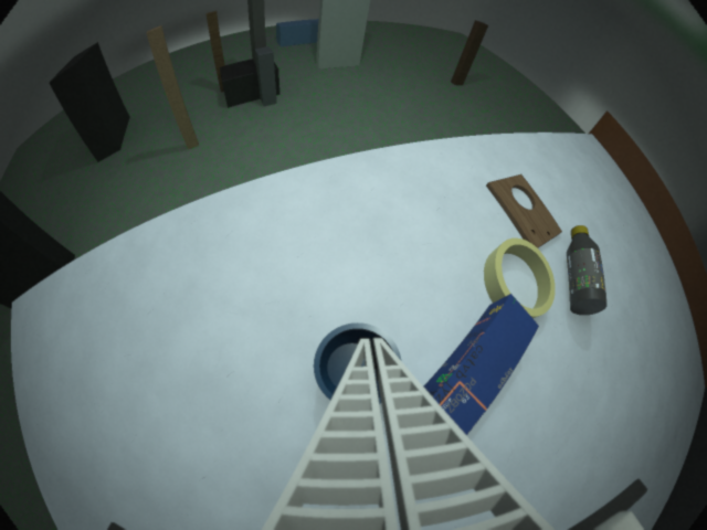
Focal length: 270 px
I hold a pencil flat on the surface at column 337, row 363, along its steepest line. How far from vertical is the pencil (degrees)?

90°

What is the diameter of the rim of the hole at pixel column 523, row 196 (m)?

0.044 m

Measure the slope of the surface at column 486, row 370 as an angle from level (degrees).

0°

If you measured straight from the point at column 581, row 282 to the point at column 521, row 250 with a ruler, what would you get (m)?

0.094 m

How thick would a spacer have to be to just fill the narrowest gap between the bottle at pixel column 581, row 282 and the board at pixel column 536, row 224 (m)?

0.013 m

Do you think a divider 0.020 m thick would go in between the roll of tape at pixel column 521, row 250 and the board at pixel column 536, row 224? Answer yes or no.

no

